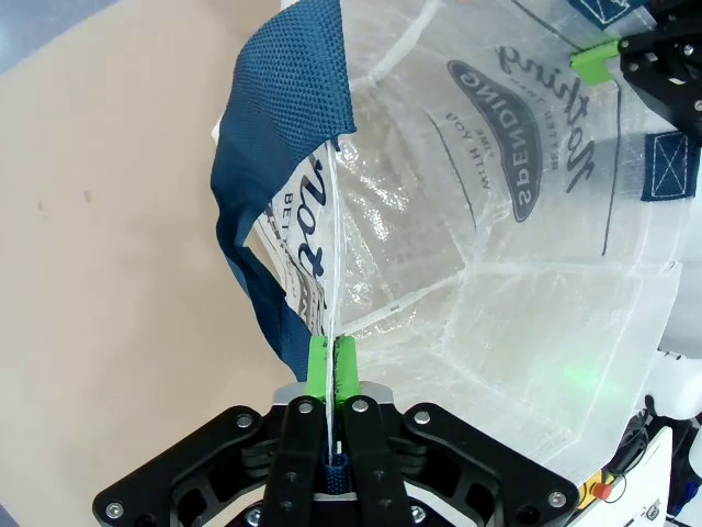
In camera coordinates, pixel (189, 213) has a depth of 35.7 cm.
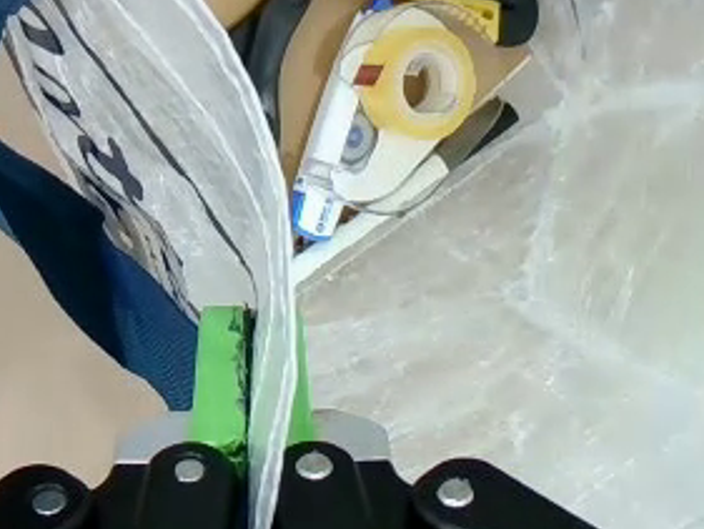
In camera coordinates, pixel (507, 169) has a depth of 43.0 cm.
